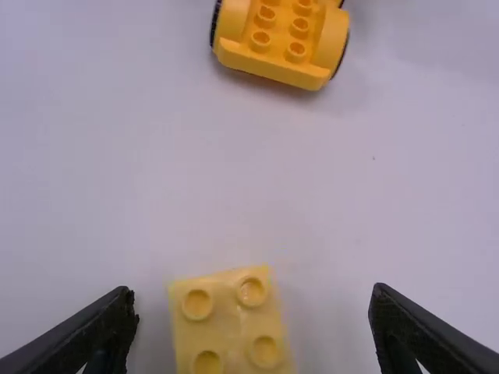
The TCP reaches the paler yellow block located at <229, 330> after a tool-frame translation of one centimetre to the left, zero centimetres down and one centimetre back.
